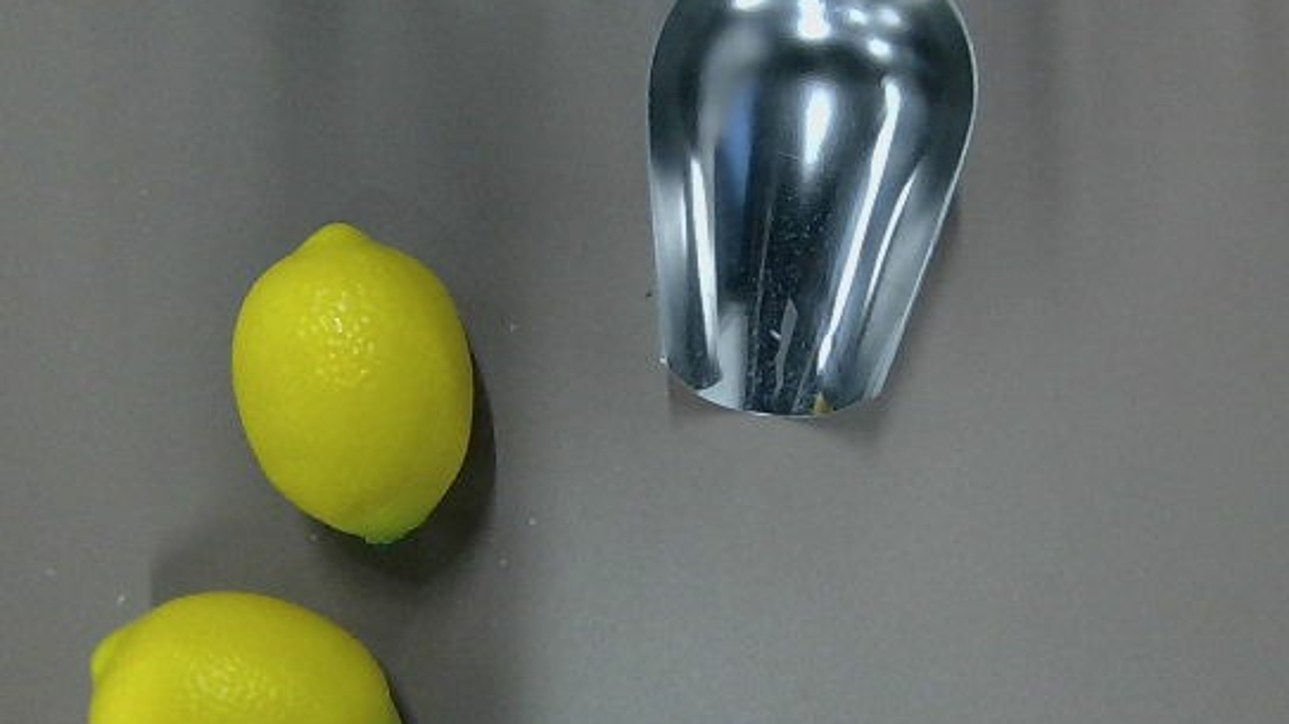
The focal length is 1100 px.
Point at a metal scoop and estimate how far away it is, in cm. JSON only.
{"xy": [815, 70], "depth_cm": 32.7}
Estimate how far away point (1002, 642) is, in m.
0.371
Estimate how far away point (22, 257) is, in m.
0.357
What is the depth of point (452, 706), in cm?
36.5
